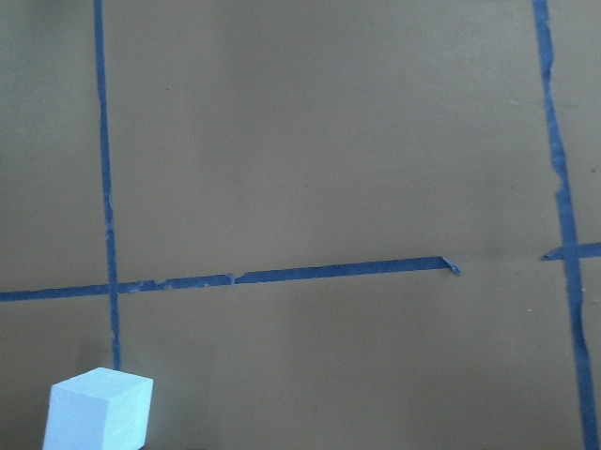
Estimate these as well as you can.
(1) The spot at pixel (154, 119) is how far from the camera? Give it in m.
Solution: Roughly 0.419 m.
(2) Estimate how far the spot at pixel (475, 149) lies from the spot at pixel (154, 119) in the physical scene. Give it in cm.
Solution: roughly 29.2 cm
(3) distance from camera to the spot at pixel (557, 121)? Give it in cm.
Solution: Approximately 32.3 cm.
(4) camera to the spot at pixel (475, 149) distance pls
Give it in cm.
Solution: It's about 33.7 cm away.
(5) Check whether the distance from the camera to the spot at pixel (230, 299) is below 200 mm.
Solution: No
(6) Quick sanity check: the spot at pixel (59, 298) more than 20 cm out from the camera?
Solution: Yes
